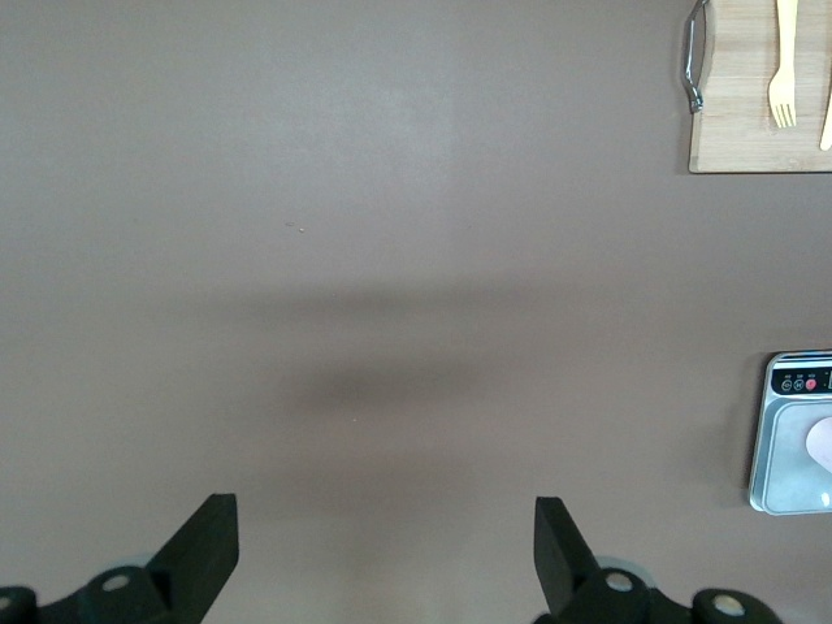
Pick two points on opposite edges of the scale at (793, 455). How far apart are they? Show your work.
Physical size ≈ 19.6 cm
Opposite edges: (791, 352), (791, 514)
Apparent size = 514 − 352 = 162 px
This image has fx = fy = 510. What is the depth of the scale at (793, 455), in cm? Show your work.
Distance from the camera = focal length × physical size / apparent size = 510 × 19.6 / 162 = 61.7 cm
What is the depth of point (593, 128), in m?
0.51
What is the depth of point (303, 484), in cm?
58.0
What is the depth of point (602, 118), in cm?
51.2
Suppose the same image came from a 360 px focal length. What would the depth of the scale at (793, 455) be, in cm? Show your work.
Distance from the camera = focal length × physical size / apparent size = 360 × 19.6 / 162 = 43.6 cm
